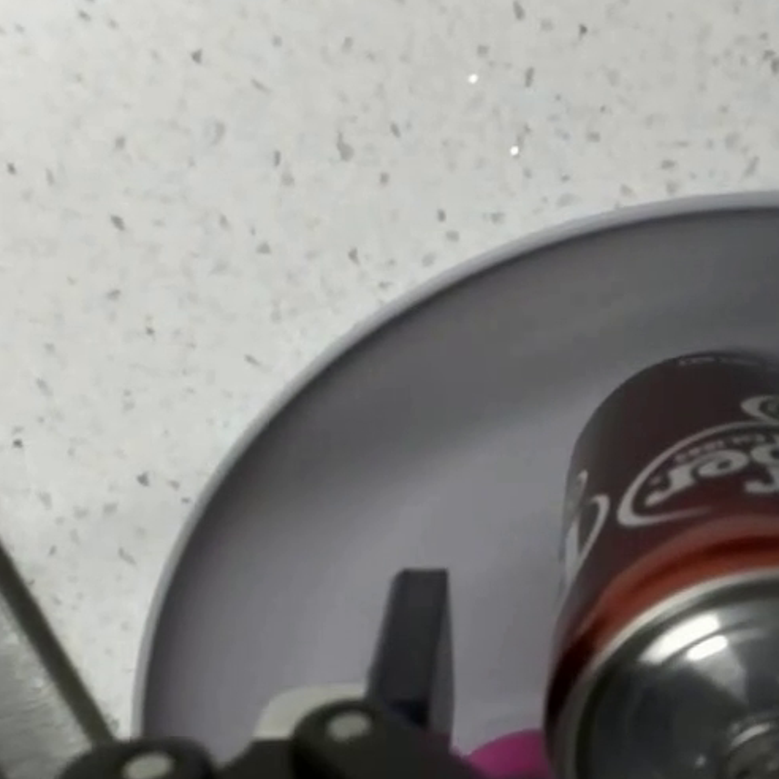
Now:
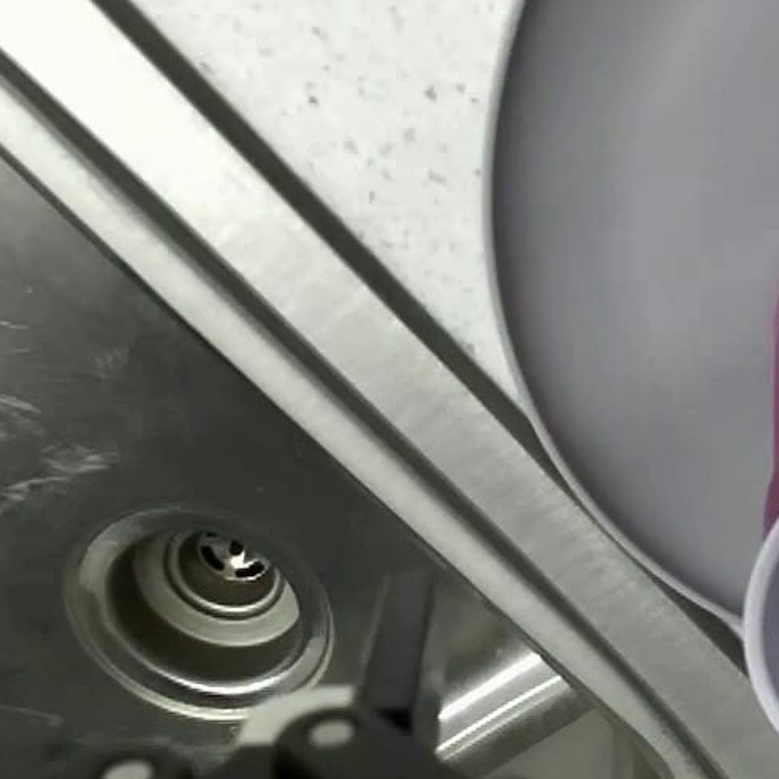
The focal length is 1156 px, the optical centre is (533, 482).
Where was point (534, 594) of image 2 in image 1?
out of view
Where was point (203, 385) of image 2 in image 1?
out of view
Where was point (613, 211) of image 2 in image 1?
[294, 652]
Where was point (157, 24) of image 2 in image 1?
out of view
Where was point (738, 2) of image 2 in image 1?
[470, 509]
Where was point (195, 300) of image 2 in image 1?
out of view
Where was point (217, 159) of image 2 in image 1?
out of view
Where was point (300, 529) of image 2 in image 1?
out of view
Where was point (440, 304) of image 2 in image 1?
[95, 673]
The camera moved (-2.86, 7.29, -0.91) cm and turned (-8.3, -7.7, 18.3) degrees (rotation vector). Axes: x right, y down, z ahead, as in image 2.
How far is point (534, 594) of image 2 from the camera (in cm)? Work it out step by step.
In image 1: out of view, so can't triangulate
Depth by eye ≈ 33.6 cm
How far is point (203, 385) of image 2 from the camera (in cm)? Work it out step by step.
In image 1: out of view, so can't triangulate
Depth by eye ≈ 45.1 cm
